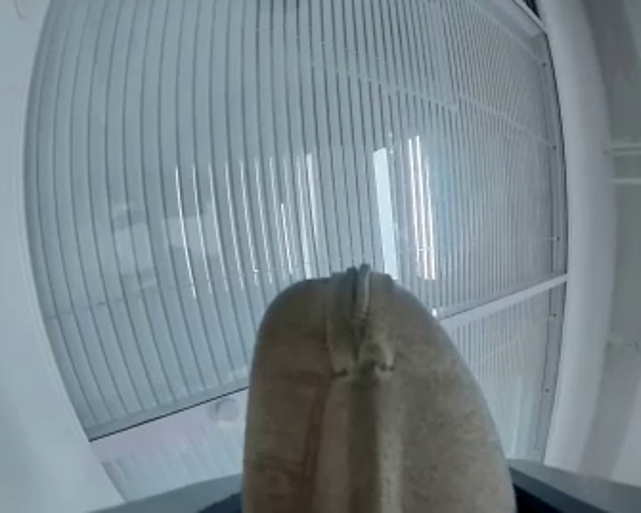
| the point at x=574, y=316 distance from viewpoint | 1.031 m. |
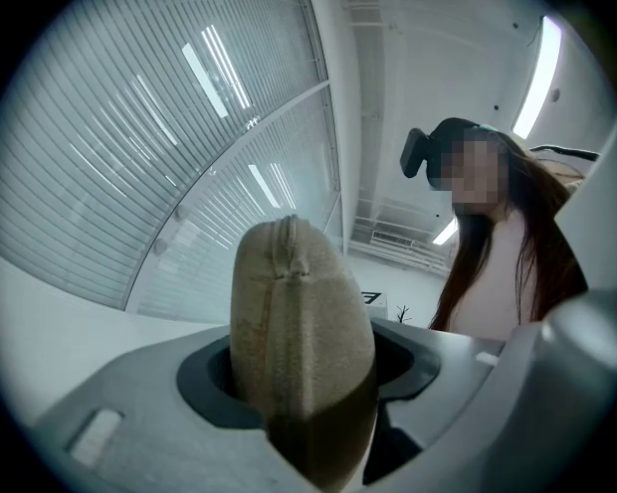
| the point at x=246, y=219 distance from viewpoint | 0.574 m. |
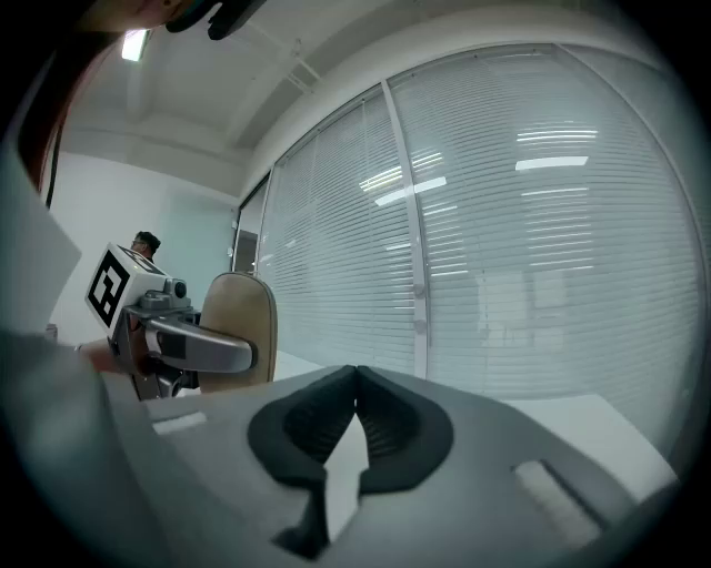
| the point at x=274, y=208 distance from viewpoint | 1.181 m. |
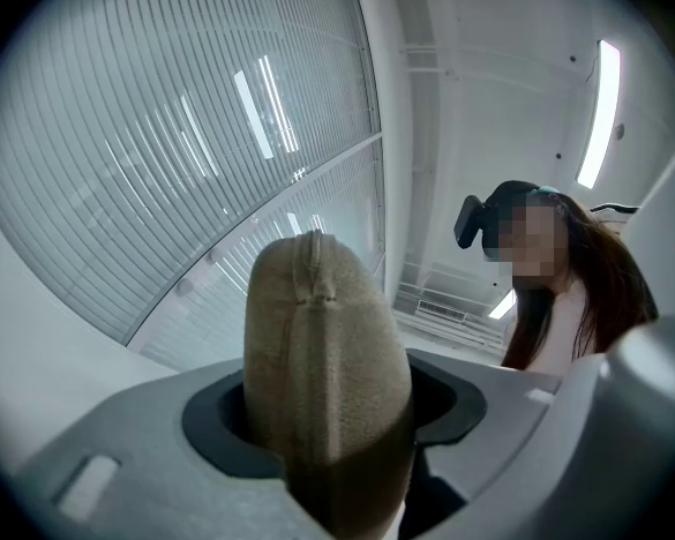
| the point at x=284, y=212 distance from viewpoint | 0.546 m. |
